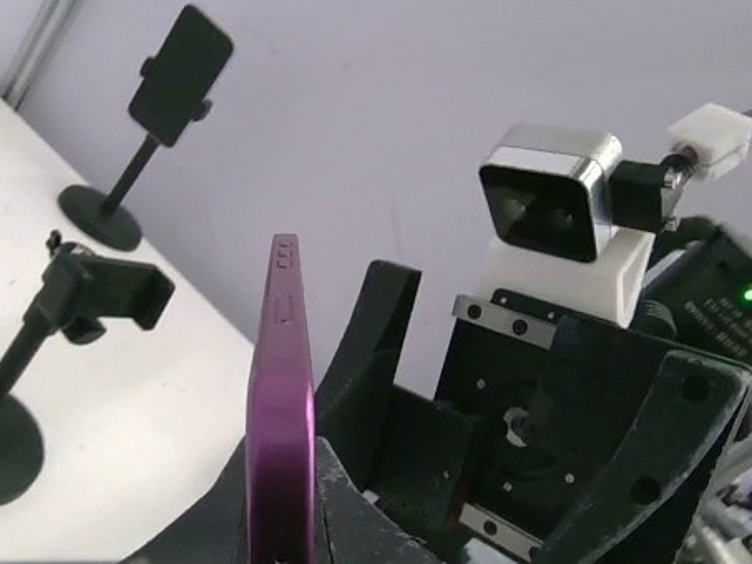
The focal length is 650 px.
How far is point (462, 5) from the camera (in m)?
0.74
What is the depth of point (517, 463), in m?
0.26
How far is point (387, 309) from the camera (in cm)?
25.9
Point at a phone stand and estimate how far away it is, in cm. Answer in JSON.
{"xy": [170, 100], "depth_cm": 72.5}
